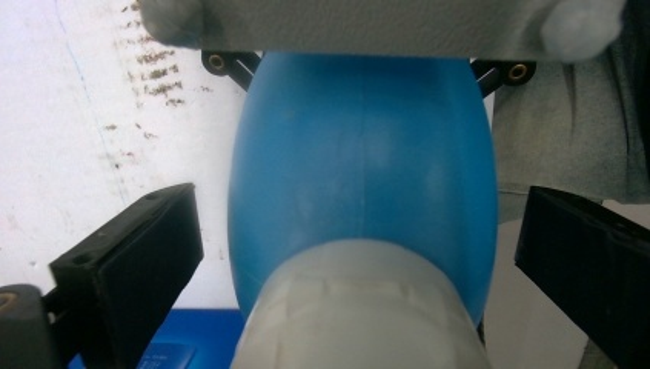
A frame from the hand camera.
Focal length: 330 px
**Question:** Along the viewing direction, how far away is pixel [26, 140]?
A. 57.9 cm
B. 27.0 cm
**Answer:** B.

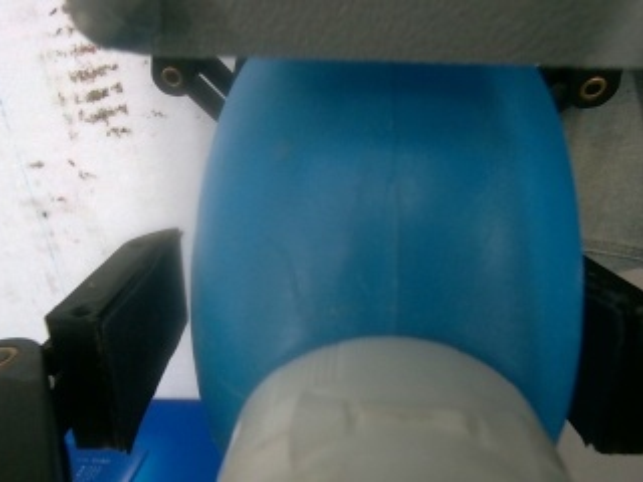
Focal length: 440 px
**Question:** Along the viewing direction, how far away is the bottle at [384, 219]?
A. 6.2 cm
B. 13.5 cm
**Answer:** A.

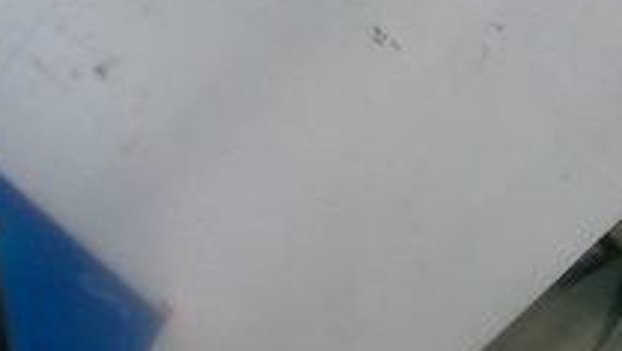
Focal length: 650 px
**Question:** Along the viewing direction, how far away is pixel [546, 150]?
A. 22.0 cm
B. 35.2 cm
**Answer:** B.

